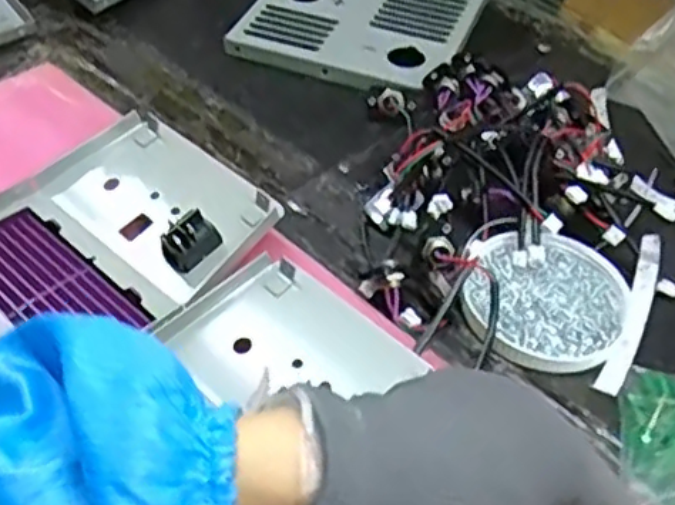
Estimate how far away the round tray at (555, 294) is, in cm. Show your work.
Edge pixels: (460, 301), (629, 301)
True size ≈ 10.1 cm
Size in the image = 629 − 460 = 169 px
Focal length ≈ 790 px
Depth = focal length × true size / size in the image = 790 × 10.1 / 169 = 47.2 cm
